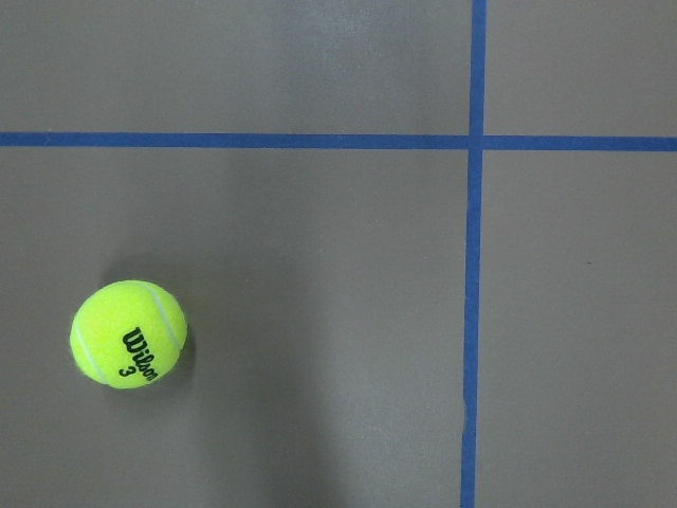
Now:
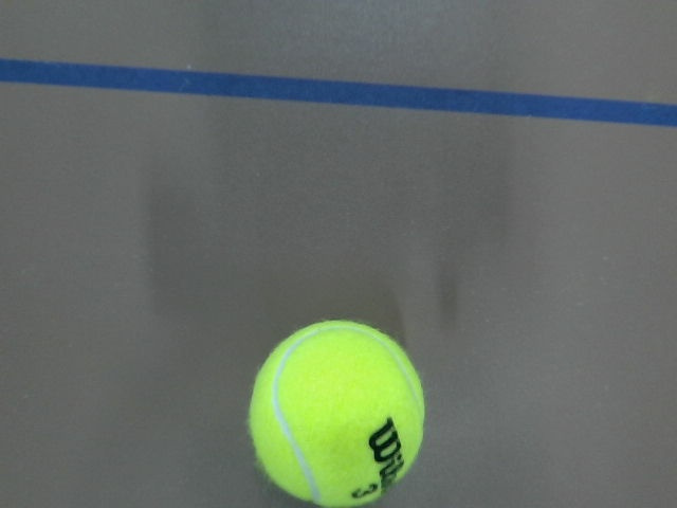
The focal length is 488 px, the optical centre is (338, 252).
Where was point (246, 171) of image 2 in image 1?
[88, 192]
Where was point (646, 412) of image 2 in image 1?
[362, 339]
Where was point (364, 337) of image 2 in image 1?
[137, 285]
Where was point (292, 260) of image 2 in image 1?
[119, 247]
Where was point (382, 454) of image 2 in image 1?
[132, 347]
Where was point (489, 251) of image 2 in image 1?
[246, 235]
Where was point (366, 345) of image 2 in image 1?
[135, 289]
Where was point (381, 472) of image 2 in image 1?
[133, 358]
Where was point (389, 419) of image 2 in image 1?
[137, 327]
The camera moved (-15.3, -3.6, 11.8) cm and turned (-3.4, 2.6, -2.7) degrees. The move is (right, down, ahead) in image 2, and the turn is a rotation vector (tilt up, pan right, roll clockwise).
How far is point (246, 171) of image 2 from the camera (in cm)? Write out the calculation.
Same point in image 1: (88, 192)
Lens distortion: small
Without the rotation = (88, 192) rotated by (3.4, -2.6, 2.7) degrees = (61, 148)
Disparity in x = 61 − 246 = -185 px
Pixels from centre = 61 − 338 = -277 px
Depth = (focal length × move right − pixels from centre × move ahead) ÷ disparity = (488 × (-15.3) − (-277) × 11.8) ÷ (-185) = (-7466.4 − (-3268.6)) ÷ (-185) = -4197.8 ÷ (-185) = 22.7 cm
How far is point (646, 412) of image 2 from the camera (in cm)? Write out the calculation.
Same point in image 1: (362, 339)
Lens distortion: small
Without the rotation = (362, 339) rotated by (3.4, -2.6, 2.7) degrees = (336, 310)
Disparity in x = 336 − 646 = -310 px
Pixels from centre = 336 − 338 = -2 px
Depth = (focal length × move right − pixels from centre × move ahead) ÷ disparity = (488 × (-15.3) − (-2) × 11.8) ÷ (-310) = (-7466.4 − (-23.6)) ÷ (-310) = -7442.8 ÷ (-310) = 24.0 cm
